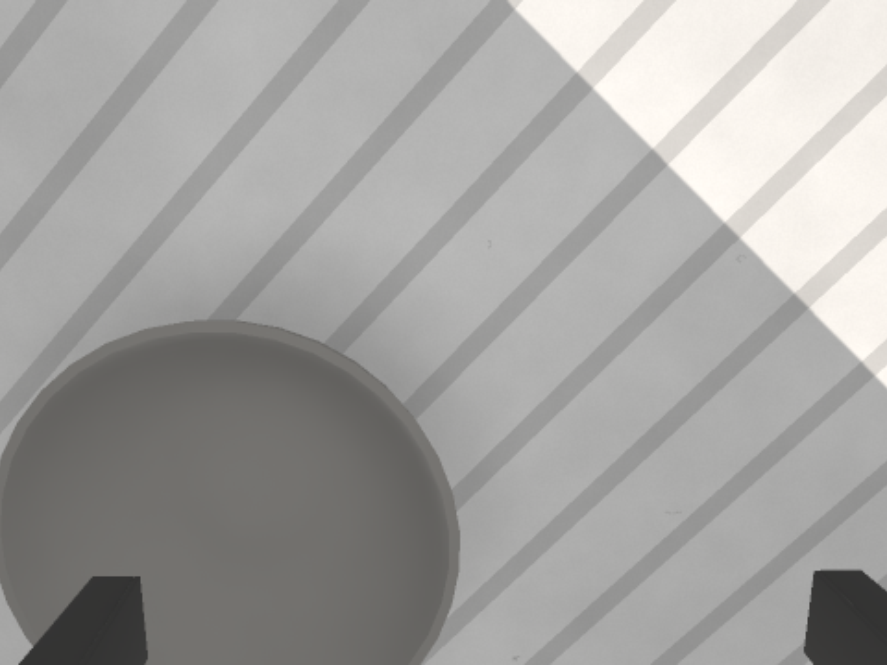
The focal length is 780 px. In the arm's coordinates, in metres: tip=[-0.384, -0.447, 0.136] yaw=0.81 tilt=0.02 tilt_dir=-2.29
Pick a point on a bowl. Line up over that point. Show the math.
Bowl: pixel (231, 501)
Spot straight below the gripper: (444, 358)
Offset right in the image: about -0.071 m
Offset up in the image: about -0.048 m
Image right, in the arm's axes = (cos(yaw), sin(yaw)) = (cos(0.81), sin(0.81)) = (0.689, 0.724)
Image up, in the arm's axes = (-sin(yaw), cos(yaw)) = (-0.724, 0.689)
Move = offset right * image right + offset up * image up = -0.071 * (0.689, 0.724) + (-0.048) * (-0.724, 0.689) = (-0.014, -0.084) m
Target = tip + move = (-0.384, -0.447) + (-0.014, -0.084) = (-0.398, -0.531) m
Distance to move = sqrt((-0.014)^2 + (-0.084)^2) = 0.085 m
Lined up before moving (within 0.02 m)? 0.085 >= 0.02, so no
